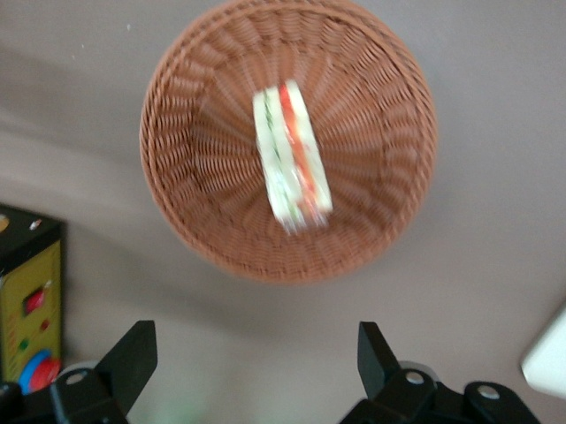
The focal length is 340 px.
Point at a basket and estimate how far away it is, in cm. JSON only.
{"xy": [195, 177], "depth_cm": 41.0}
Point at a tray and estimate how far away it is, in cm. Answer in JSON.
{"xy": [547, 359], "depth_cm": 47.8}
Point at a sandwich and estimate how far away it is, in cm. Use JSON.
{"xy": [292, 154], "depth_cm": 30.5}
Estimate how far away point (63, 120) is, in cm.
39.9
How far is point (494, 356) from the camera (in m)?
0.486
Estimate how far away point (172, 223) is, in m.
0.378
